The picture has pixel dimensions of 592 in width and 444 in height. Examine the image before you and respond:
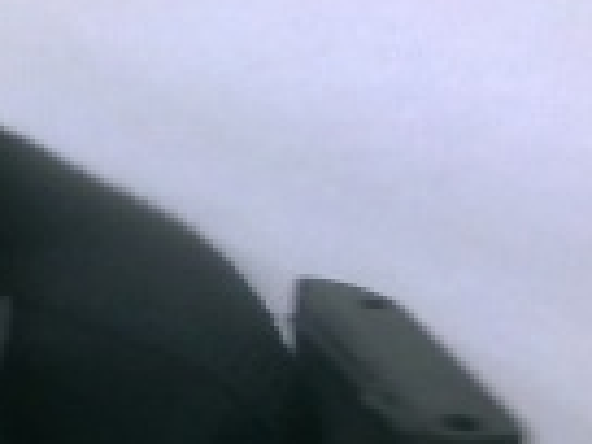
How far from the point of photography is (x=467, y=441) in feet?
0.243

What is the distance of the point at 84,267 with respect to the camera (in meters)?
0.098

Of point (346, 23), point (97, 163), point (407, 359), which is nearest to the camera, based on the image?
point (407, 359)

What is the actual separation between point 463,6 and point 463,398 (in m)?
0.109

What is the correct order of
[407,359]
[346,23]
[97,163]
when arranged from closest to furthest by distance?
[407,359]
[97,163]
[346,23]

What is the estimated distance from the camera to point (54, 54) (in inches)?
6.12

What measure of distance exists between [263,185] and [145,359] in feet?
0.194

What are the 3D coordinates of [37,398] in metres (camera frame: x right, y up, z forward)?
(-0.025, -0.017, 0.090)

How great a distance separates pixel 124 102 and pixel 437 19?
0.056 meters

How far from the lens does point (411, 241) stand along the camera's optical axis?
14.5 cm

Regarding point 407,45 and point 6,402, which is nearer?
point 6,402

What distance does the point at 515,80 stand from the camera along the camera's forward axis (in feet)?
0.547

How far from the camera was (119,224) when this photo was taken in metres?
0.105

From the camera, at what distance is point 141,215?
110 mm

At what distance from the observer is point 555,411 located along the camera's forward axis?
132mm

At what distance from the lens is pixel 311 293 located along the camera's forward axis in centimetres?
9.9

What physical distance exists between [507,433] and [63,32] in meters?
0.111

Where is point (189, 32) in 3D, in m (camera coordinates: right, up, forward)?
(-0.018, 0.032, 0.163)

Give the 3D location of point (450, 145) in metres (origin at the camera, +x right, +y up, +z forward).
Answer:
(0.022, 0.011, 0.156)

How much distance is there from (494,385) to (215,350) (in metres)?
0.053

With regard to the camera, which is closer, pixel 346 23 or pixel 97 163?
pixel 97 163

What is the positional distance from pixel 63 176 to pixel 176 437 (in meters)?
0.036
